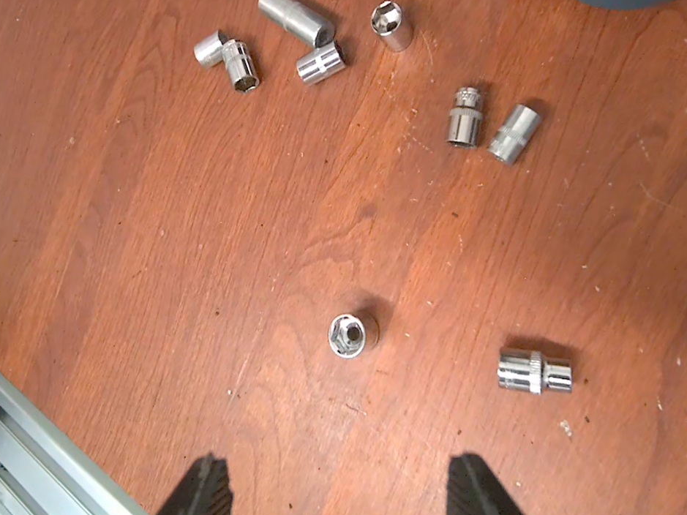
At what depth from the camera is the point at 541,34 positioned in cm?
22.4

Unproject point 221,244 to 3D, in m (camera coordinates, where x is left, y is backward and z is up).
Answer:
(0.073, -0.295, 0.008)

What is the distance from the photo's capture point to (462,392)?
234 millimetres

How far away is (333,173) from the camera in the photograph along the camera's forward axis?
0.266 metres

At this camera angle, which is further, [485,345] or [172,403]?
[172,403]

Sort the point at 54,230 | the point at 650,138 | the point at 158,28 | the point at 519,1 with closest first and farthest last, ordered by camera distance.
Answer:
the point at 650,138
the point at 519,1
the point at 158,28
the point at 54,230

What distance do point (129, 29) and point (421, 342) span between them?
0.281m

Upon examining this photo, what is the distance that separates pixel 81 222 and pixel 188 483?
12.02 inches

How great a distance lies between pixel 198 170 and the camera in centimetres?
30.4

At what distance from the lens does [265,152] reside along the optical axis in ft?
0.935

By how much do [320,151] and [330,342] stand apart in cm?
9.7

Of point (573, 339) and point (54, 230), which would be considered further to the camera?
point (54, 230)

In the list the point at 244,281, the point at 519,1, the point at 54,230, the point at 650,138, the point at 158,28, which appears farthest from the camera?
the point at 54,230

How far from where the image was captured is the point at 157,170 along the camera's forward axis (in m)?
0.318

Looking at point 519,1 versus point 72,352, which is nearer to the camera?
point 519,1

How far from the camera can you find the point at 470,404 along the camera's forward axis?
0.763 ft

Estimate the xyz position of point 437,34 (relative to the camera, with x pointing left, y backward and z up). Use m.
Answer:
(-0.048, -0.245, 0.108)

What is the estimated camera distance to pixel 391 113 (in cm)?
25.4

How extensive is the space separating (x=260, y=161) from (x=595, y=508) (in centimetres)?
22.6

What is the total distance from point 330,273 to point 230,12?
0.169 m

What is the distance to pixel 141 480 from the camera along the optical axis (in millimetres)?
310

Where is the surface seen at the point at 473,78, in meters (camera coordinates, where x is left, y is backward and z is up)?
(-0.064, -0.236, 0.083)

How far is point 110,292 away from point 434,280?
218 mm
